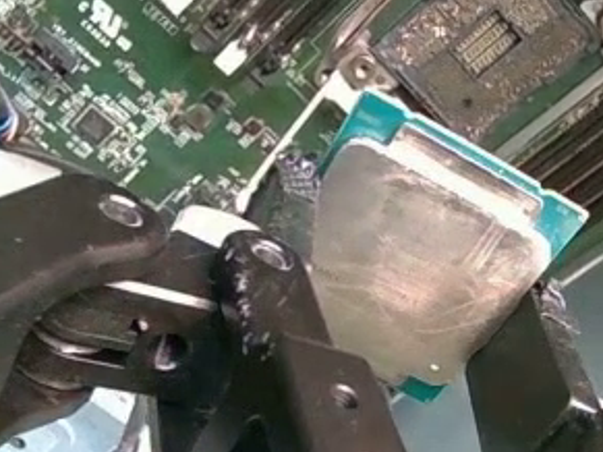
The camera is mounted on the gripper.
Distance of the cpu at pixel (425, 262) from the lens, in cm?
14.3 centimeters
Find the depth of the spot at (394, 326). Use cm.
15.1 centimeters
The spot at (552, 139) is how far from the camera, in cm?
29.5 centimeters
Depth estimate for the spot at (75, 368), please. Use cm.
10.1 centimeters
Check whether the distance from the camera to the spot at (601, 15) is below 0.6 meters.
yes
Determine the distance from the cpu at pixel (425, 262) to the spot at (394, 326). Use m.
0.015 meters
